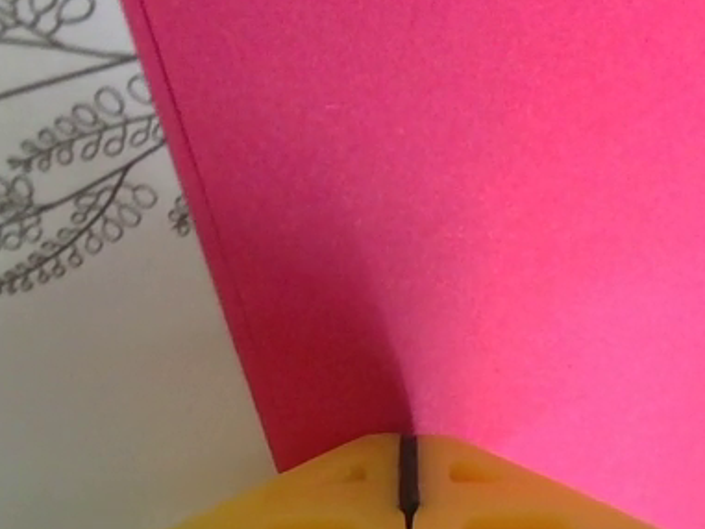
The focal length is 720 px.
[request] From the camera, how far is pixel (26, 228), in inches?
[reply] around 2.8 inches
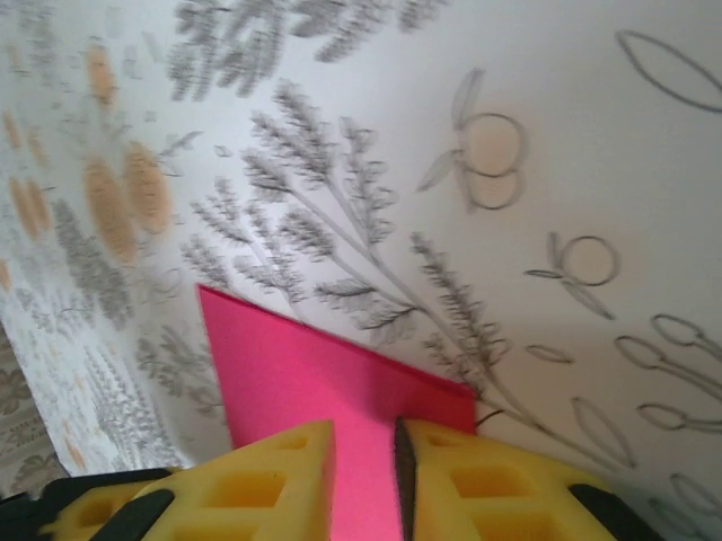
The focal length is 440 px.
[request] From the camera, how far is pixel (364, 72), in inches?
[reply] around 2.8 inches
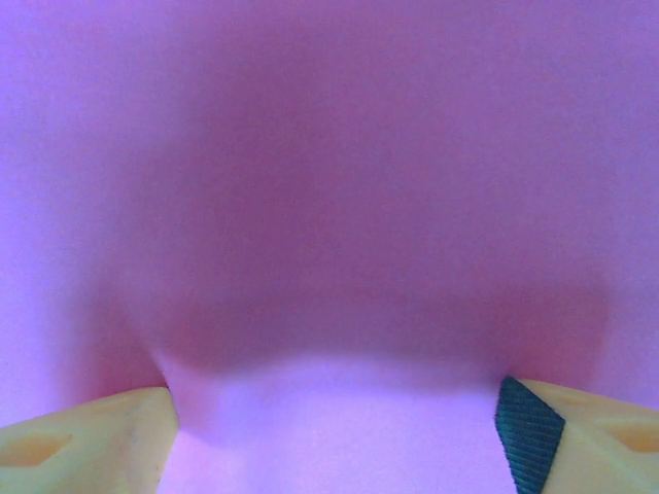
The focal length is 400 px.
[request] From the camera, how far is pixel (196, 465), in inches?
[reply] around 3.8 inches
